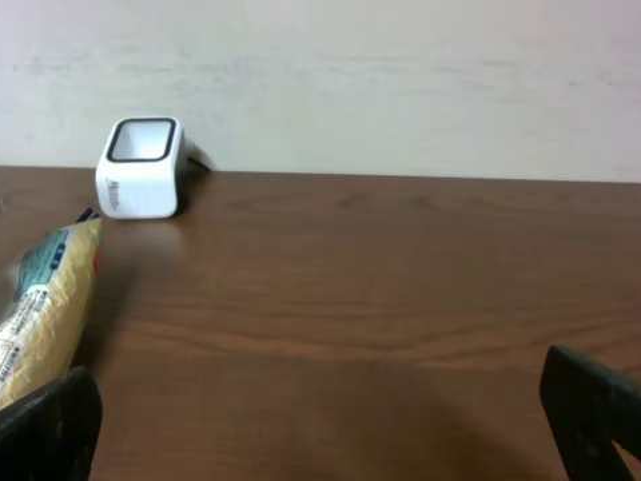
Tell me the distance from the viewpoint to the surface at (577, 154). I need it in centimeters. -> Approximately 57.0 cm.
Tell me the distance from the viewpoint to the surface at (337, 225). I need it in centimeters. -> Approximately 48.7 cm.
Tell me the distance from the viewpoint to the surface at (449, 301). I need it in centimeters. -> Approximately 37.7 cm.
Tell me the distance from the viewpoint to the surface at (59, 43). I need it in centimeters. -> Approximately 53.7 cm.
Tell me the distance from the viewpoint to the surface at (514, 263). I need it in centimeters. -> Approximately 42.6 cm.
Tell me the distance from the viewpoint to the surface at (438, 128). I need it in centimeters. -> Approximately 56.5 cm.
